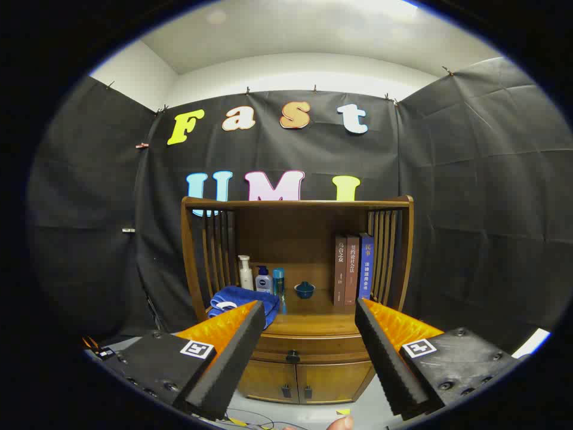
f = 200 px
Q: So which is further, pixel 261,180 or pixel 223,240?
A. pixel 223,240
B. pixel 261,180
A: B
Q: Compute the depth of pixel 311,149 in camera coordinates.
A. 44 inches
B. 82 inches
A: A
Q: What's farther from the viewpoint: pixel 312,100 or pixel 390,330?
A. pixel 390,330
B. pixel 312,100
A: B
